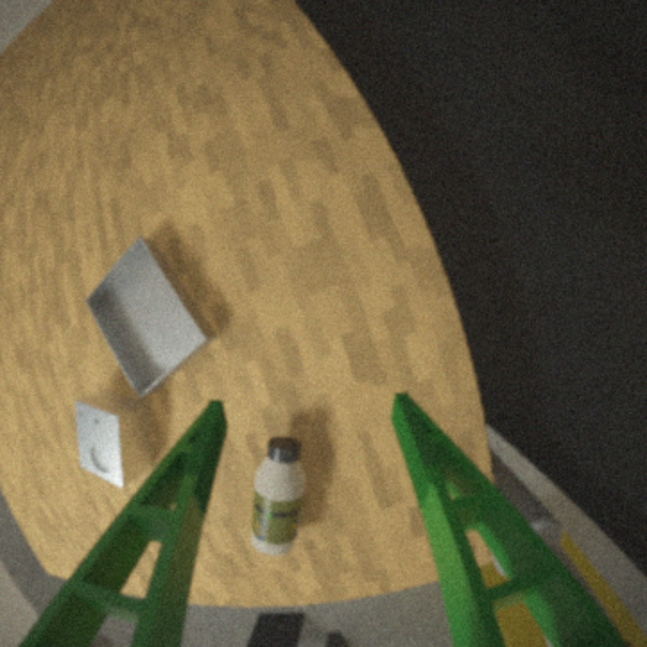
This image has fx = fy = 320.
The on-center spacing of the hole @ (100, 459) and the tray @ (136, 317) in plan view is 153 mm.
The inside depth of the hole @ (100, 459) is 5 mm.
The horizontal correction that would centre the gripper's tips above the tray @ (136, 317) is 193 mm.
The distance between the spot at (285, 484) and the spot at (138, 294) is 241 mm.
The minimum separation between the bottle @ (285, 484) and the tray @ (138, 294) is 103 mm.
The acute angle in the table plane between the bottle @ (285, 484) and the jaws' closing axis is 81 degrees.
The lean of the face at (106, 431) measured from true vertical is 89 degrees.
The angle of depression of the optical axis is 84 degrees.
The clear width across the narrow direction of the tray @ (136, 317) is 97 mm.
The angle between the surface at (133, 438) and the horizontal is 90 degrees.
